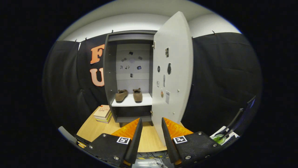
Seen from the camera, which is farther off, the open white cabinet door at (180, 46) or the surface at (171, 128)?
open white cabinet door at (180, 46)
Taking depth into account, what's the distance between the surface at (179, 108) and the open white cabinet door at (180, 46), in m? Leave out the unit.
0.222
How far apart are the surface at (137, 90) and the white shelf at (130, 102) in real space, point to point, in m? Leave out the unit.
0.139
